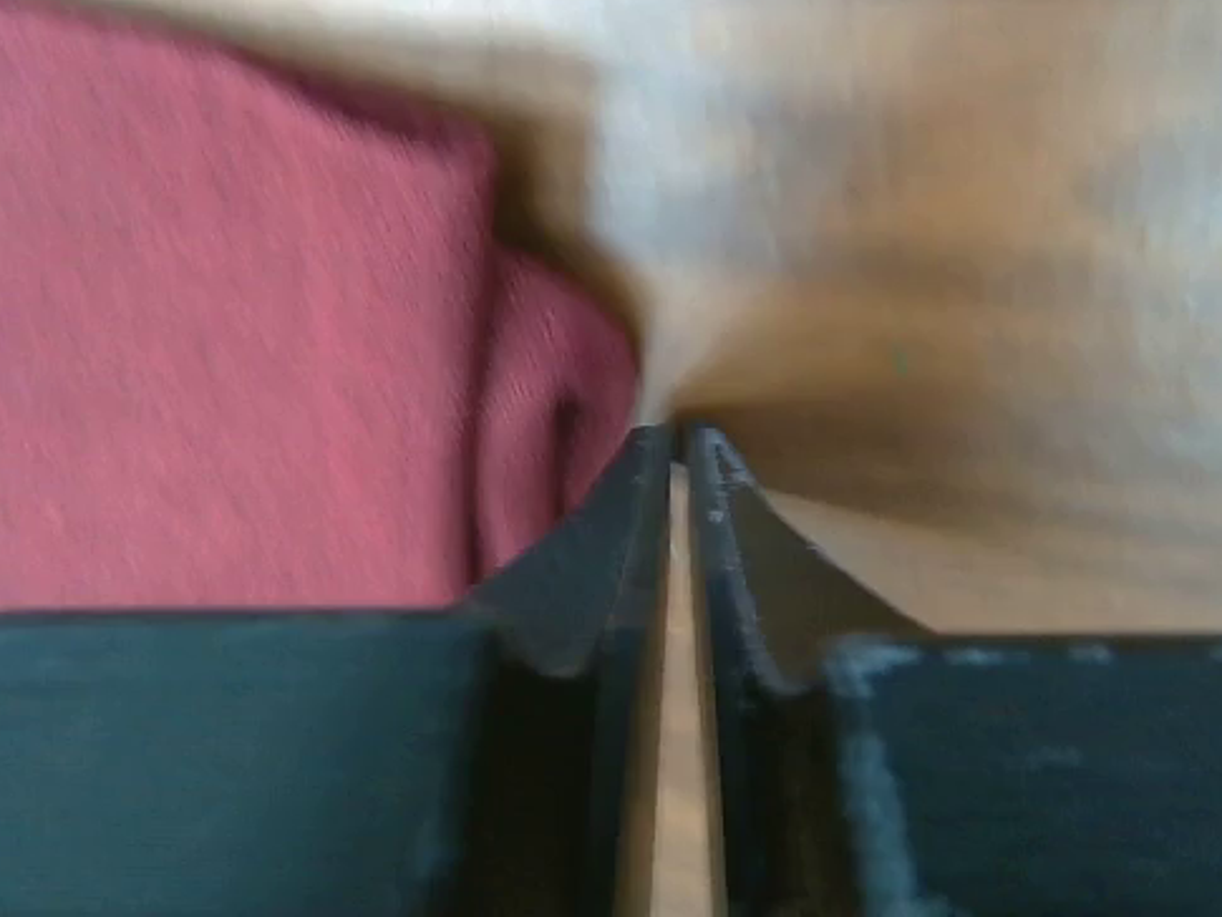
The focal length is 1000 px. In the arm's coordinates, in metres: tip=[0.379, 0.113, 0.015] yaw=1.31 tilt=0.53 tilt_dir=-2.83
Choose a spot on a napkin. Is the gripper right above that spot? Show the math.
Napkin: pixel (139, 288)
Going straight down, the gripper lands at: (680, 439)
Error right in the image ≈ -0.098 m
Error up in the image ≈ 0.013 m
Image right, in the arm's axes = (cos(yaw), sin(yaw)) = (cos(1.31), sin(1.31)) = (0.258, 0.966)
Image up, in the arm's axes = (-sin(yaw), cos(yaw)) = (-0.966, 0.258)
Move = error right × image right + error up × image up = -0.098 × (0.258, 0.966) + 0.013 × (-0.966, 0.258) = (-0.038, -0.091) m
Goal = tip + move = (0.379, 0.113) + (-0.038, -0.091) = (0.341, 0.022) m
Length of the move = √((-0.038)² + (-0.091)²) = 0.099 m
Lined up (within 0.02 m)? 0.099 ≥ 0.02, so no
